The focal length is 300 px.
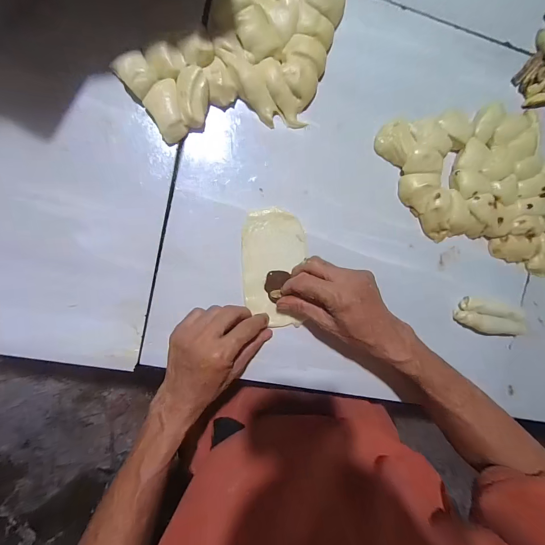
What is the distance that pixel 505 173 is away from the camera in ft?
1.243

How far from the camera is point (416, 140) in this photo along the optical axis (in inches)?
14.35

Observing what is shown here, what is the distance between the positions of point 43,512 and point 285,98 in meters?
0.745

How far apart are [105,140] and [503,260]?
526 millimetres

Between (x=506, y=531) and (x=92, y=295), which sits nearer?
(x=506, y=531)

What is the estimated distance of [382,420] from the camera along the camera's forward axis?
43.0 cm

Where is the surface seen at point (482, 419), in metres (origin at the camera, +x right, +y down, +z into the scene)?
(0.218, 0.153, 0.309)

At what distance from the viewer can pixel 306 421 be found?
1.164ft

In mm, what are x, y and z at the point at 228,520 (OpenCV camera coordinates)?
(-38, 212, 253)

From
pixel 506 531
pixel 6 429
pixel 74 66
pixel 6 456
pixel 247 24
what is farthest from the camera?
pixel 6 429

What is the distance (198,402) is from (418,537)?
220 millimetres

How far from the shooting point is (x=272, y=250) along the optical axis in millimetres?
365

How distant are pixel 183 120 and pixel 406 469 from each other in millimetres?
466

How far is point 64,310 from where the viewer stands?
1.091 feet

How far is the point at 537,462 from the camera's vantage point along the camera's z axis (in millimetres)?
298

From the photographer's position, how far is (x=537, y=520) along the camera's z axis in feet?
0.812

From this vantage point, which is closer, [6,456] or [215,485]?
[215,485]

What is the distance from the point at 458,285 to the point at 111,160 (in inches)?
18.29

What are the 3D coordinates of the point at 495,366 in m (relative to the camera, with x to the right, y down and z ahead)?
(0.319, 0.135, 0.425)

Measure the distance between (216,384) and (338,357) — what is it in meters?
0.174

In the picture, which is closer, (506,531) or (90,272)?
(506,531)

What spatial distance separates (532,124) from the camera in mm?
390

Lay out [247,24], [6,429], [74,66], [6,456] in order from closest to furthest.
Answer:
[247,24] < [74,66] < [6,456] < [6,429]
